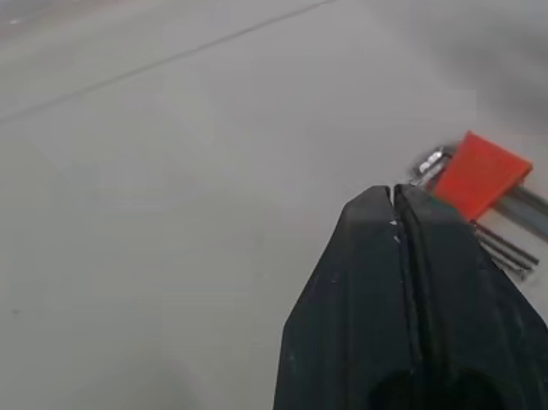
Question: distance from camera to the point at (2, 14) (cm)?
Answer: 29.7cm.

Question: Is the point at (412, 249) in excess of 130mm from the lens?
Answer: No.

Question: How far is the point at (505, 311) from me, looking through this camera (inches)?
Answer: 2.5in.

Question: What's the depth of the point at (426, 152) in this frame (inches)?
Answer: 8.7in.

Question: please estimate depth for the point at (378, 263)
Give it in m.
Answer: 0.069m.

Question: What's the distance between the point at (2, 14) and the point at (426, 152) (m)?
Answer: 0.230m.

